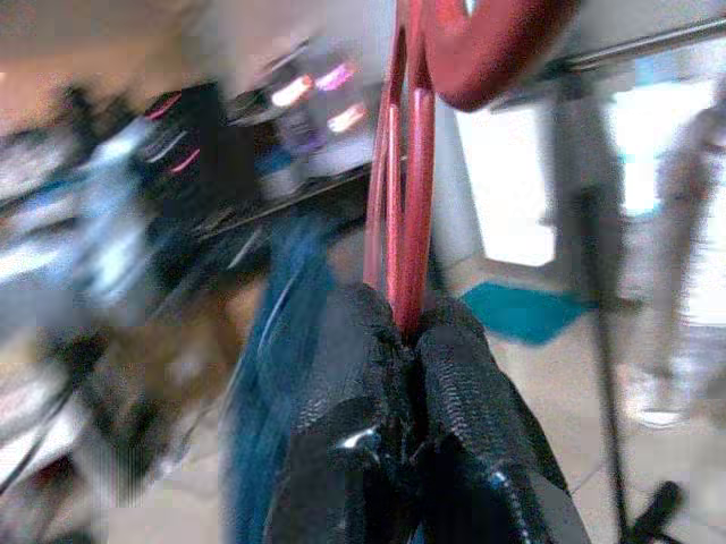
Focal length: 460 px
### Can you see whether the surface at (636, 353) or the surface at (313, 387) is farther from the camera?
a) the surface at (636, 353) b) the surface at (313, 387)
a)

### So how far away from us is the surface at (672, 389) in this picture?
a) 54 cm b) 28 cm c) 15 cm
a)

### Is the distance from the camera to the surface at (618, 491) smaller than the distance from the camera to the surface at (698, 273)?
a) Yes b) No
b)

### How far does the camera sit from the surface at (454, 359)?
a) 7 cm b) 14 cm
a)

